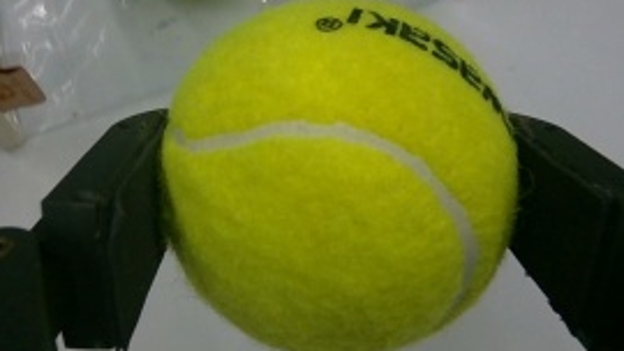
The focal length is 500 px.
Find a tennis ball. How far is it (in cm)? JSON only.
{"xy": [340, 148], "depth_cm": 7.0}
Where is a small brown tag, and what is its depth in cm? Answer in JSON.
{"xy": [8, 84], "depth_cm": 18.9}
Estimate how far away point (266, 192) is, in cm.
7.3
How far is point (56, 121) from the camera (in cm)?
23.6
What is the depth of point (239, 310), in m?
0.080
